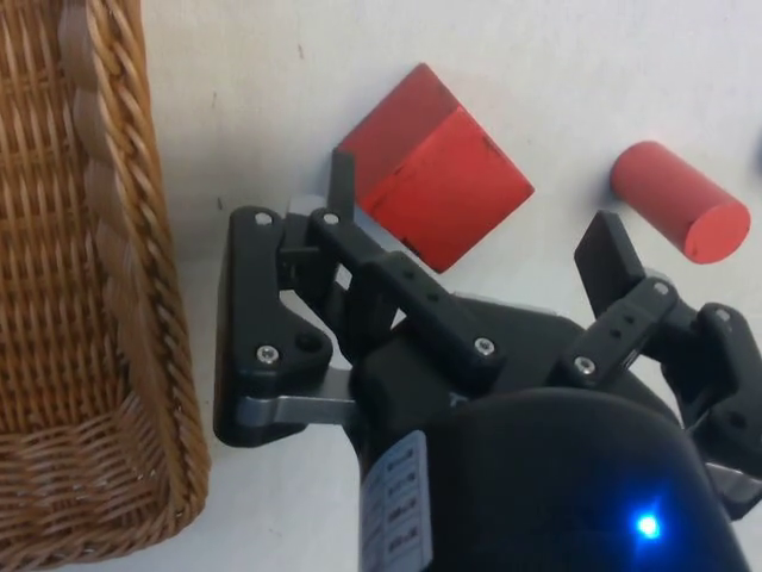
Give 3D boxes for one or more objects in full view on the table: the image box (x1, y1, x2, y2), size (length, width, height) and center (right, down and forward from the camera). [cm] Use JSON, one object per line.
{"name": "red cube", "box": [339, 64, 533, 272], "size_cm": [4.8, 4.8, 5.0], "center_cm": [1.8, -4.7, 28.1]}
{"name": "red cylinder", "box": [611, 142, 750, 263], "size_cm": [2.7, 2.7, 6.1], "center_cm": [12.4, -3.9, 31.0]}

